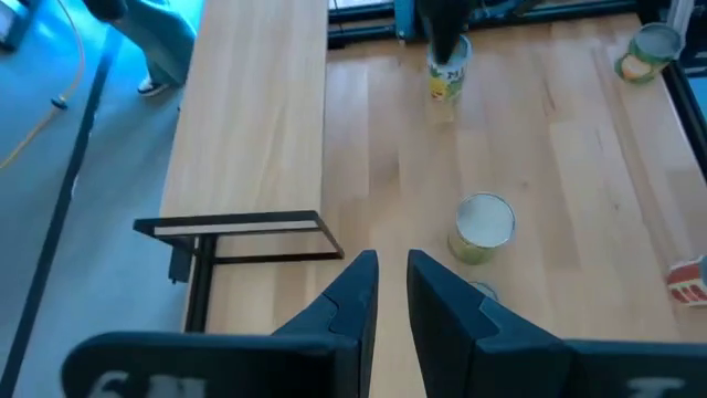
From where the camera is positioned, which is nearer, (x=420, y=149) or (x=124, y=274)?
(x=420, y=149)

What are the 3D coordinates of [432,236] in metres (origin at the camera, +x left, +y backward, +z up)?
(-0.110, -0.518, -0.048)

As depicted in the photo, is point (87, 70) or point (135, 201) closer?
point (135, 201)

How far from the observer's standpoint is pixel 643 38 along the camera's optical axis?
1.725ft

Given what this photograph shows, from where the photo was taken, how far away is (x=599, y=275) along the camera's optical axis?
0.467 m

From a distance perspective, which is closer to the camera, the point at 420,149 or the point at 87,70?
the point at 420,149

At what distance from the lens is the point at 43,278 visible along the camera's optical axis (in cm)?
152.8

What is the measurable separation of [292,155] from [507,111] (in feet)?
1.199

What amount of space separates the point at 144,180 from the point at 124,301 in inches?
21.30

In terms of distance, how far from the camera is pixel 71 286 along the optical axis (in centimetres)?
149.4

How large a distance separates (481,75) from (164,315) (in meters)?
1.409

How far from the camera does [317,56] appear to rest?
48.2cm

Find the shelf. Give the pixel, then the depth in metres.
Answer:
(249,122), 0.456 metres

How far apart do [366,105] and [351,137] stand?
0.067m

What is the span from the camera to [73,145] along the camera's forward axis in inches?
70.18

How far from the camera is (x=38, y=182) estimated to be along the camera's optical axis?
172.8 cm

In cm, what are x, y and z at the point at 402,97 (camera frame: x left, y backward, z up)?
(-7.9, -61.4, 18.0)

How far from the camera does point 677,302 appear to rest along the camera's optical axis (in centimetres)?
44.3
